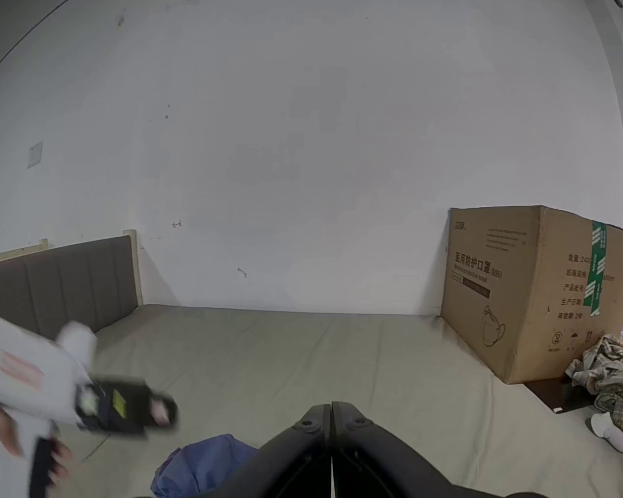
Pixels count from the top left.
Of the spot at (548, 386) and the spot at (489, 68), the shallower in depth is the spot at (548, 386).
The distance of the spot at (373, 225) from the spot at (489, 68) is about 101.0 cm.
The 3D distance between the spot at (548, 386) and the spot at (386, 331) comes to 60.1 cm.
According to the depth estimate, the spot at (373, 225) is 114.0 cm from the camera.
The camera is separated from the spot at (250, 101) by 112.2 cm.
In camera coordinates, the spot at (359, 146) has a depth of 110.4 cm.
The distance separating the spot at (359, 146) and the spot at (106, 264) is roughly 120.0 cm.
